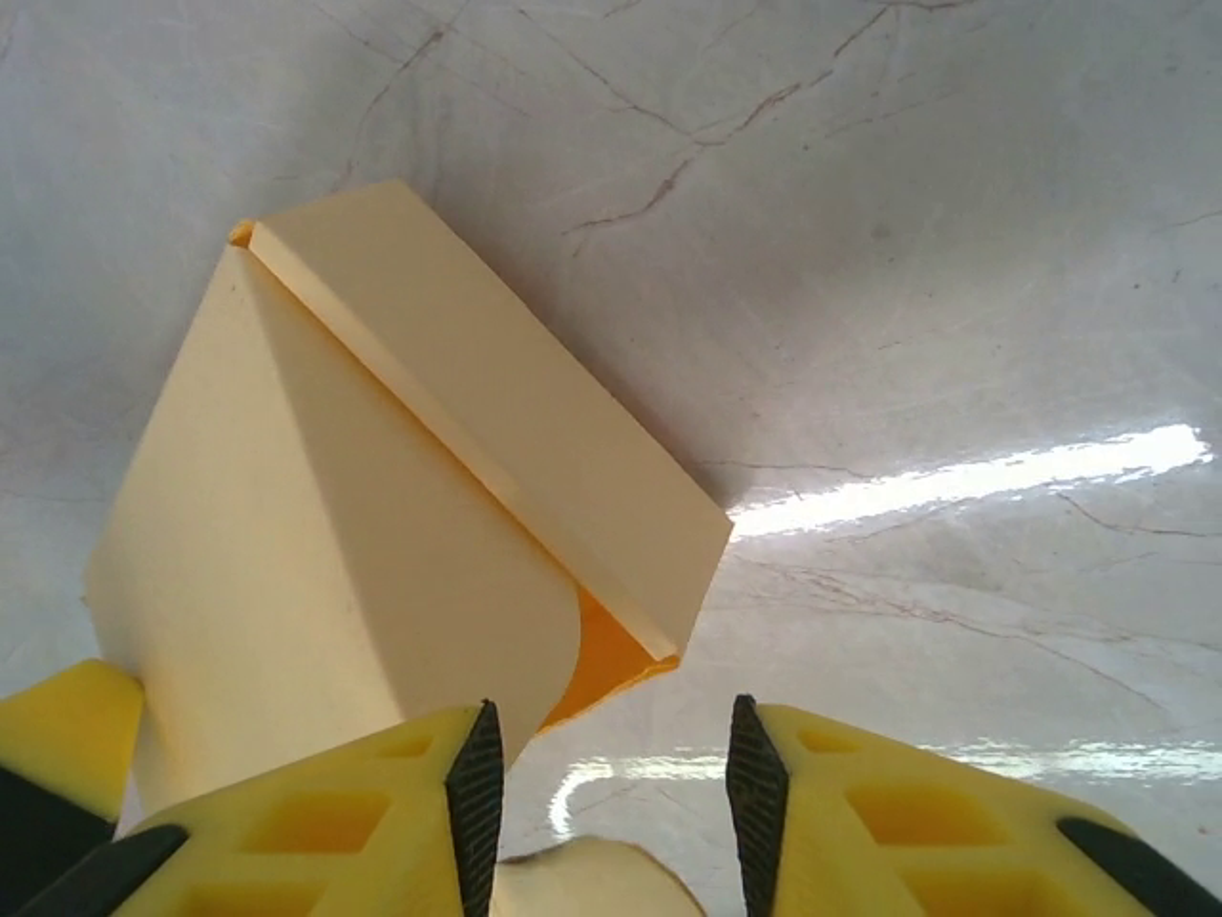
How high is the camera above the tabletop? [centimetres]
14.3
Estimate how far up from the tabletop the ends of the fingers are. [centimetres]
8.2
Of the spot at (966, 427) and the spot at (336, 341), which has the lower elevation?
spot at (966, 427)
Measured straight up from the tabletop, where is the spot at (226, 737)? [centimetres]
6.7
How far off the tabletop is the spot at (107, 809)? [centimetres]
8.9
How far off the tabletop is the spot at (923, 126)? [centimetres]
0.0
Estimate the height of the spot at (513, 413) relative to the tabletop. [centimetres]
2.9
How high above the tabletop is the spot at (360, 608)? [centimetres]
6.7
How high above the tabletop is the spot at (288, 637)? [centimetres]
6.5
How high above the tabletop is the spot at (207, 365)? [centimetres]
4.8
